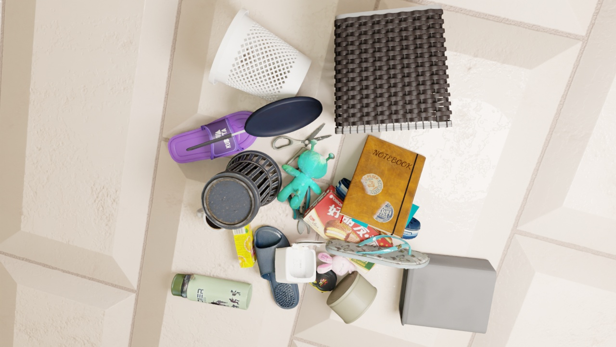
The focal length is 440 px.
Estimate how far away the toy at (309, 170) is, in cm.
117.1
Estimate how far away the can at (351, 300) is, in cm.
121.4
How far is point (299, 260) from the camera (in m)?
1.131
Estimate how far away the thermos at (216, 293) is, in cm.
129.6
